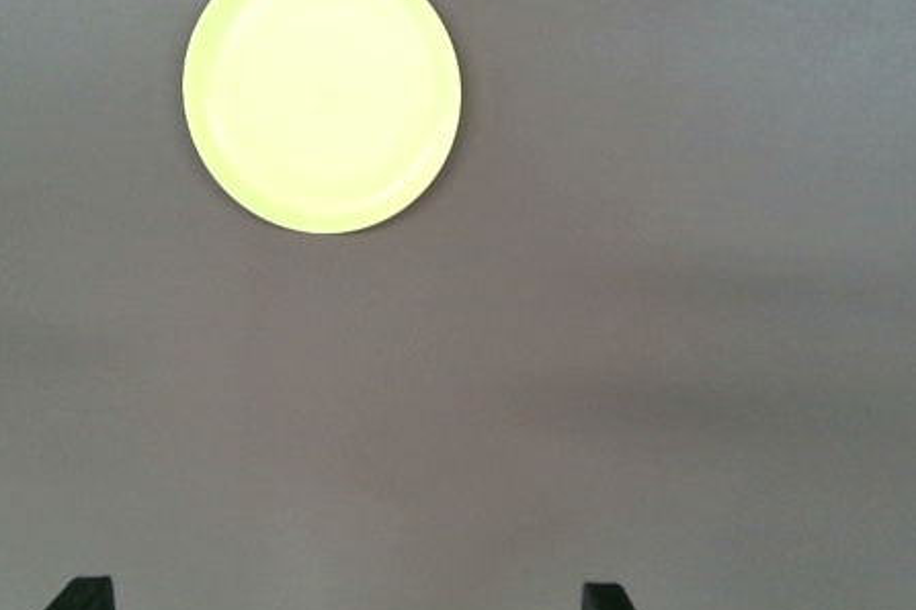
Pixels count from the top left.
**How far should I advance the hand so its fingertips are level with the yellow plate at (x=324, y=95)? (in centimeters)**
39.9 centimeters

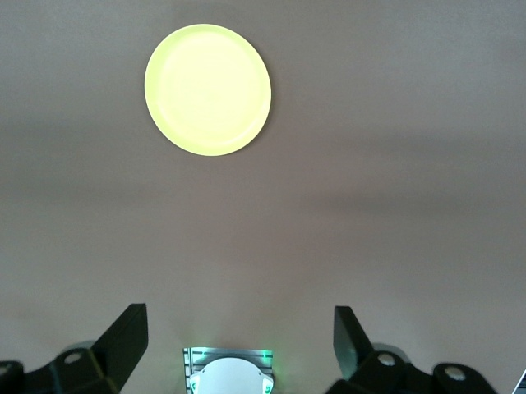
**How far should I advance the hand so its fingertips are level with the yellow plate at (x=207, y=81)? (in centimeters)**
33.3 centimeters

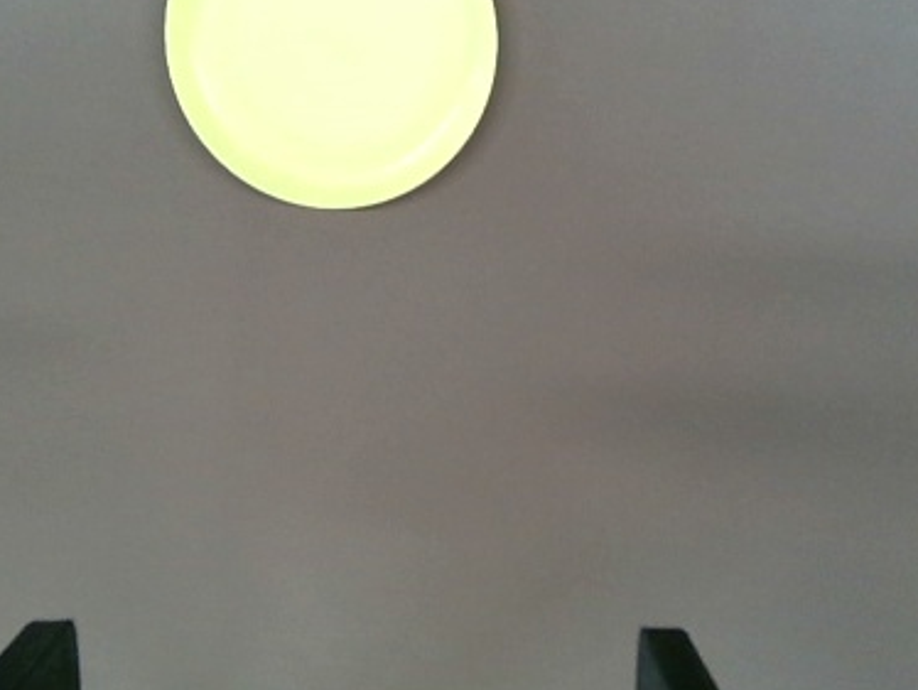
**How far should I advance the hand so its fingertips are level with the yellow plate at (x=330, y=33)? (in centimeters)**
39.9 centimeters

